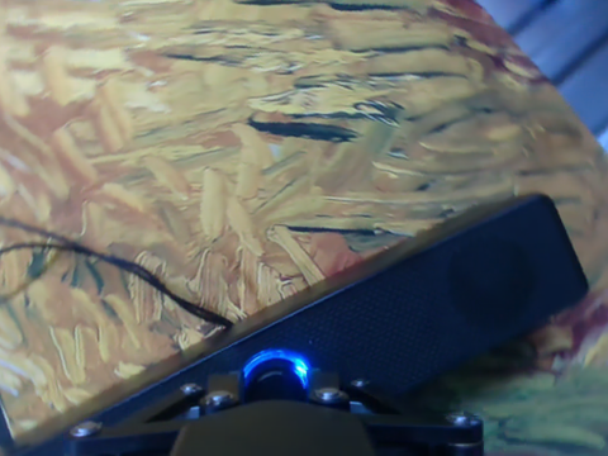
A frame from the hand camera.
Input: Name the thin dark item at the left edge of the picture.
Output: It is a thin black cable or cord.
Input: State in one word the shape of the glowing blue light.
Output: Arc
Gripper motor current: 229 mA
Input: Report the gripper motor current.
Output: 229 mA
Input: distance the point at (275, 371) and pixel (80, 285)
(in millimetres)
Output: roughly 138 millimetres
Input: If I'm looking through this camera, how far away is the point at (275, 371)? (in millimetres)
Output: roughly 236 millimetres
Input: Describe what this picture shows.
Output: A long black box-shaped device with a thin dark cord beside it rests on a surface with a yellow, painterly brushstroke pattern, with part of a gripper and a glowing blue light at the bottom.
